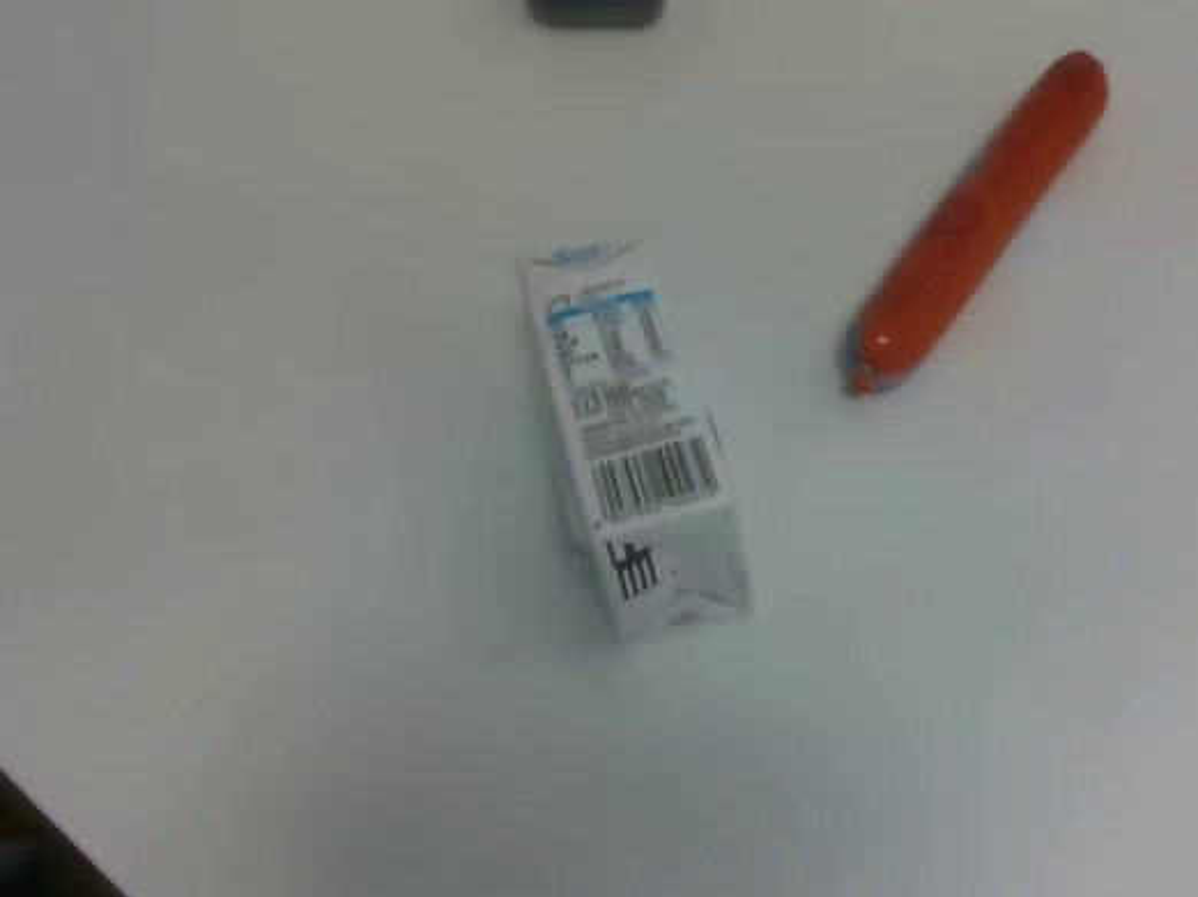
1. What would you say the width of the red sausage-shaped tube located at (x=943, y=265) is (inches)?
1.0 in
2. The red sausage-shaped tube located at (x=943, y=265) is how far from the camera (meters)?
0.457 m
